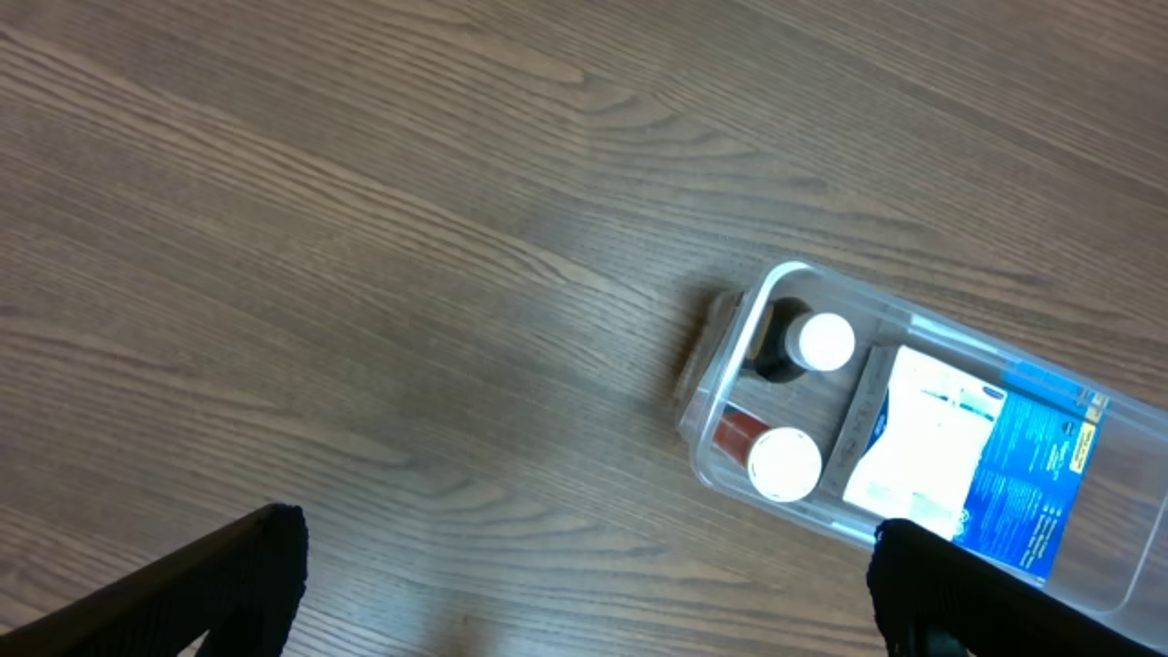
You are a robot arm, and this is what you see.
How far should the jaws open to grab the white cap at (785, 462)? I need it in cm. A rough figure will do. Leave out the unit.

4

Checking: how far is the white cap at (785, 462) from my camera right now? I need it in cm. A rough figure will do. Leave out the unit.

27

